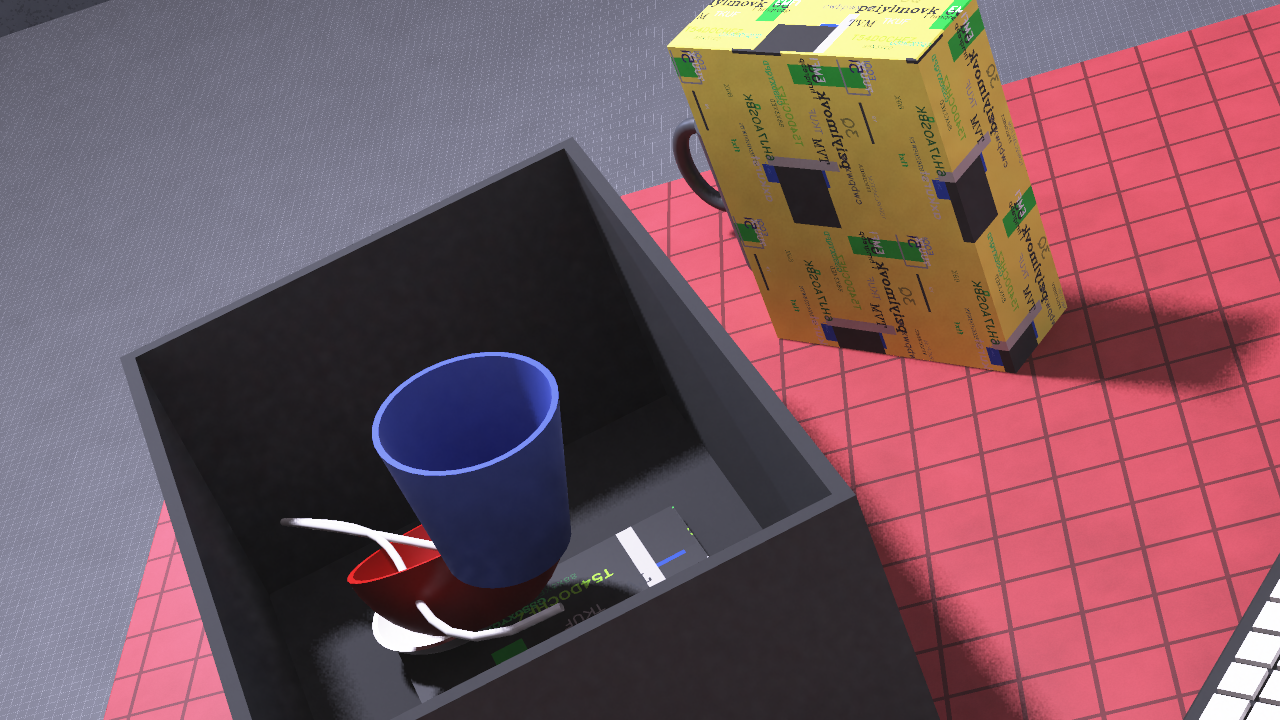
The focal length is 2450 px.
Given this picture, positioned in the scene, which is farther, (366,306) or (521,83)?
(521,83)

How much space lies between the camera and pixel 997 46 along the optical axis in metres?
2.94

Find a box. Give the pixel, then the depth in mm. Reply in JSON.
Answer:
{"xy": [874, 175], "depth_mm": 1243}

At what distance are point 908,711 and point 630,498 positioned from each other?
0.31m

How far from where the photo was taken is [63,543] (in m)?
2.76

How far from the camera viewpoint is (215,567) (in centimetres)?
113.2

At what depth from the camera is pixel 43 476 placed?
2889 millimetres

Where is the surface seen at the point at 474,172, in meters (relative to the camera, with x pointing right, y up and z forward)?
(-0.212, 0.240, 3.133)

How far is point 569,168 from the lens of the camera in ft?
4.21

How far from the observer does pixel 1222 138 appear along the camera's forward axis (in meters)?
1.39

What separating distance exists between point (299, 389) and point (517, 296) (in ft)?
0.41

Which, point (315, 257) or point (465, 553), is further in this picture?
point (315, 257)

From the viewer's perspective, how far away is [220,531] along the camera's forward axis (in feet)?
4.08

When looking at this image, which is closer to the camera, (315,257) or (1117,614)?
(1117,614)

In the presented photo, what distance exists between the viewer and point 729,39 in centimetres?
125.4

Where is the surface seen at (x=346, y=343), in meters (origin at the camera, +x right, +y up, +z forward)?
(-0.154, 0.009, 1.287)

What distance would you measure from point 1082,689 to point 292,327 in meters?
0.45

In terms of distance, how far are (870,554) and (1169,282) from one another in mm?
387
